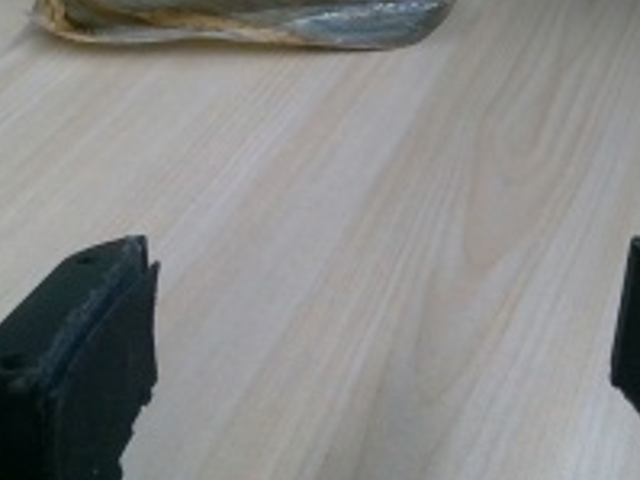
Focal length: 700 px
* **larger camera distance pixel (336, 465) or pixel (123, 310):** pixel (336, 465)
* **pixel (638, 27) ↔ pixel (615, 159) distance:** 3.3 inches
* **point-to-point distance pixel (336, 465)–pixel (255, 471):** 0.7 inches
